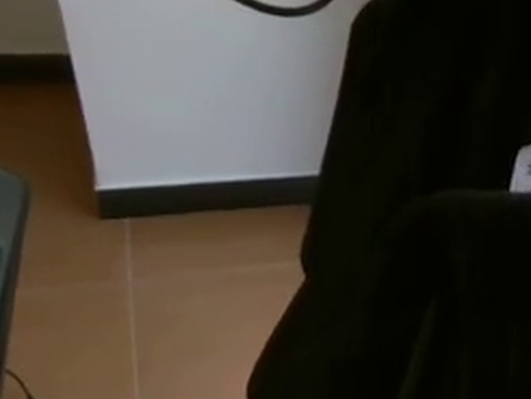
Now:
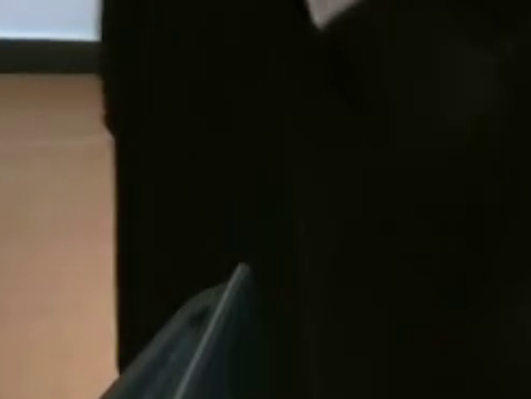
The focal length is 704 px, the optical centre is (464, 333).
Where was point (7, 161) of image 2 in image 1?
[178, 290]
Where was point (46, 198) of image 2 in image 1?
[209, 321]
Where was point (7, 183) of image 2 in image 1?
[177, 310]
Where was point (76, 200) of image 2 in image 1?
[235, 321]
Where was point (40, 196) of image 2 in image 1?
[204, 319]
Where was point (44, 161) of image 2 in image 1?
[208, 288]
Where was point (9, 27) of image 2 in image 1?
[181, 175]
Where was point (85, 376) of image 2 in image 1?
out of view
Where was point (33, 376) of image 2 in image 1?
out of view
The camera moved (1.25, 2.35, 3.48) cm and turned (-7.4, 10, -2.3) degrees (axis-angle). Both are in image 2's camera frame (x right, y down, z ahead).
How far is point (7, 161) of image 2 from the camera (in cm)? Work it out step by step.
In image 1: (178, 290)
Lens distortion: too large to triangulate
Depth by eye ≈ 147.4 cm
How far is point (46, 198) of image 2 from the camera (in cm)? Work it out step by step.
In image 1: (209, 321)
Lens distortion: too large to triangulate
Depth by eye ≈ 145.0 cm
